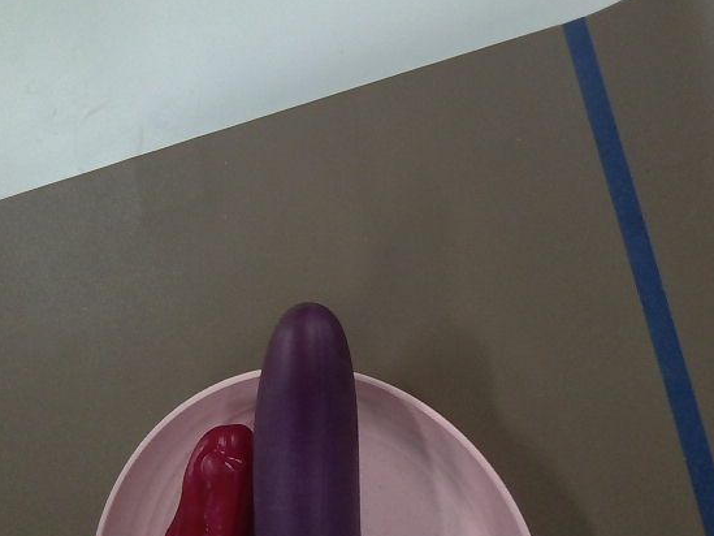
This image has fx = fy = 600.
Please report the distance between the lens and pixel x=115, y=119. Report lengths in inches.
17.8 inches.
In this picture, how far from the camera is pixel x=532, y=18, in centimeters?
37.7 centimeters.
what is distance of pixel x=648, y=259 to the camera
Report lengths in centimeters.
25.5 centimeters.
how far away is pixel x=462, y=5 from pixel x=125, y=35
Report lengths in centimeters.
25.0 centimeters.
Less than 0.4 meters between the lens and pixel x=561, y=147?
Yes.
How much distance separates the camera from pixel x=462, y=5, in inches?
15.4 inches.
